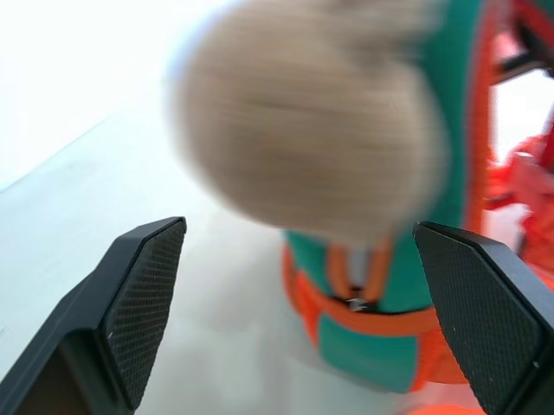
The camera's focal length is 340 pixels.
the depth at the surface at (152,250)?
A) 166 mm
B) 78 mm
B) 78 mm
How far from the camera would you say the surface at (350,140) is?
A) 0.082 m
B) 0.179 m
A) 0.082 m
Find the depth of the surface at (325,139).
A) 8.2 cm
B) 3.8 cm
A) 8.2 cm
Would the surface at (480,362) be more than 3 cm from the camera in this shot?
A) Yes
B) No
A) Yes
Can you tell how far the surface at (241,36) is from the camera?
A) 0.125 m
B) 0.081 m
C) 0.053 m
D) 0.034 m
B) 0.081 m
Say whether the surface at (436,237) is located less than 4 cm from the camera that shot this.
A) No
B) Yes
A) No
